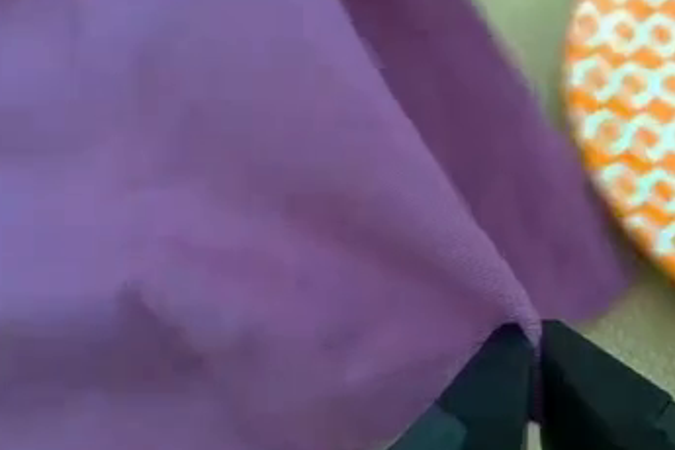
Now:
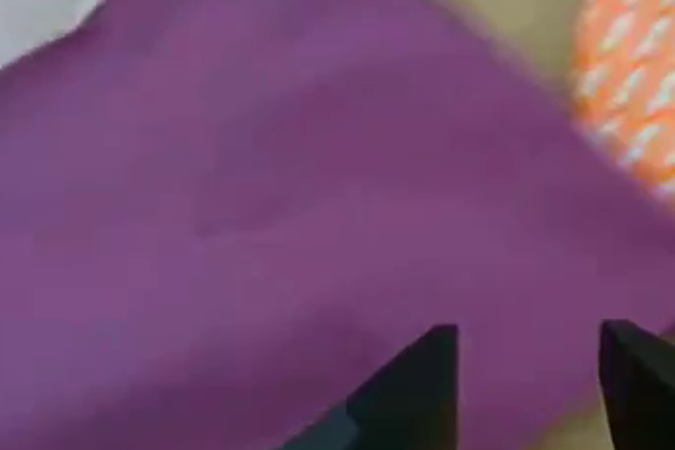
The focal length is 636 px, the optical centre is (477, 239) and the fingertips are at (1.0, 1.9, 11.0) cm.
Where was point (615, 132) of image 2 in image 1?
[603, 123]
